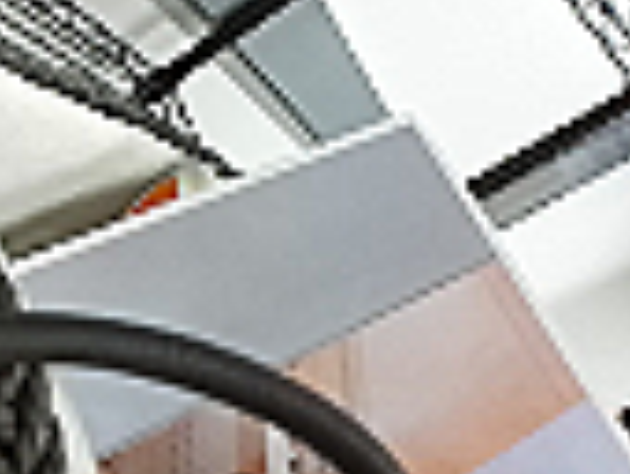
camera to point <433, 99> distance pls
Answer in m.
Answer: 1.218 metres
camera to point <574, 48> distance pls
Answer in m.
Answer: 1.289 metres
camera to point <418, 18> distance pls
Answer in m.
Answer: 0.999 metres
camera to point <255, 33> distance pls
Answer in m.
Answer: 0.836 metres
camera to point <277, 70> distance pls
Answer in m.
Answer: 0.928 metres
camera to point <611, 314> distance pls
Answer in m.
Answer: 4.258 metres
